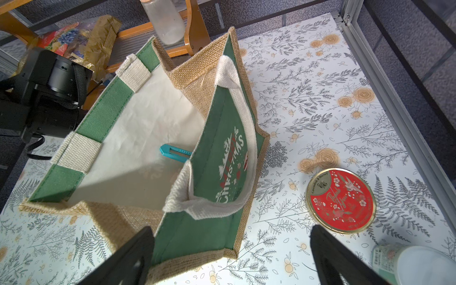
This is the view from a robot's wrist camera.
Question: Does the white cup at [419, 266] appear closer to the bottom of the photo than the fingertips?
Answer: Yes.

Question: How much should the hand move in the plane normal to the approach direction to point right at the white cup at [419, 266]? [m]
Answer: 0.231 meters right; 0.125 meters down.

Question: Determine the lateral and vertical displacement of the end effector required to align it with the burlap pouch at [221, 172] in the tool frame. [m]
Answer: 0.011 meters left; 0.027 meters down.

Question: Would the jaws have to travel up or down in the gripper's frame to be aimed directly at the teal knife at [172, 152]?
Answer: Down.

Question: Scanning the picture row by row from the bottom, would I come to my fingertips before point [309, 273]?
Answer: No.

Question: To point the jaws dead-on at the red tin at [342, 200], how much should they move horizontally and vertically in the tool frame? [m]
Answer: 0.186 meters right; 0.110 meters down.

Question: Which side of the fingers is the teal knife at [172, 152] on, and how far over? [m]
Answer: 0.118 meters left.

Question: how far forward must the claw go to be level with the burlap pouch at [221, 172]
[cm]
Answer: Approximately 9.5 centimeters.

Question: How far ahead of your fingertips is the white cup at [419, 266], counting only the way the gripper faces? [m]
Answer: Approximately 0.051 meters.

